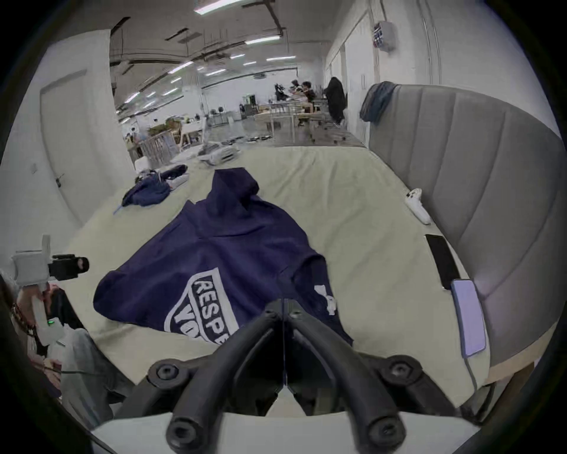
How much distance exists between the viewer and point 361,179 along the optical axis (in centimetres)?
53.1

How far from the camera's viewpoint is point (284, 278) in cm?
26.6

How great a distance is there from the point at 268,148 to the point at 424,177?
82.2cm

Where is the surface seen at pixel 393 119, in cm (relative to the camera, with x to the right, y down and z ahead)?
(43.8, -42.9, 48.3)

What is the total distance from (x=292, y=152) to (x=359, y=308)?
790 mm

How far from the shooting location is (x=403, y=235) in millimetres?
328

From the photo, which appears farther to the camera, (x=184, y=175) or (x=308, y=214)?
(x=184, y=175)

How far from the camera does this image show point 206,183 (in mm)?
628

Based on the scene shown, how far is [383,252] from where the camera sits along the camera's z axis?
11.89 inches

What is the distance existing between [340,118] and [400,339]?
2.93 m

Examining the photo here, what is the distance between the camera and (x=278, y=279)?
10.53 inches

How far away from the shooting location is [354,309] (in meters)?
0.23

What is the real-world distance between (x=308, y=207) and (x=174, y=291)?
36.6 cm

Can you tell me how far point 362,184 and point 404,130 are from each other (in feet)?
0.91

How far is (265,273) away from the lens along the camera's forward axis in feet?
0.92

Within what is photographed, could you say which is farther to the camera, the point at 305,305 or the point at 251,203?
the point at 251,203

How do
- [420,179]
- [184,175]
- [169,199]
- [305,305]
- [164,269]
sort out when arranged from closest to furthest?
1. [305,305]
2. [164,269]
3. [420,179]
4. [169,199]
5. [184,175]

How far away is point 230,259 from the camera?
1.014 feet

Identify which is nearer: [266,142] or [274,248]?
[274,248]

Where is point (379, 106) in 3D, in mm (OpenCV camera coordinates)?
(417, -529, 530)

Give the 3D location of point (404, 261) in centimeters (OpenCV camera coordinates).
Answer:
(24.1, 6.8, 27.7)

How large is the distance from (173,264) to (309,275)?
0.29 metres

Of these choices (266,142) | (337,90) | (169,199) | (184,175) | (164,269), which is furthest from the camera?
(266,142)
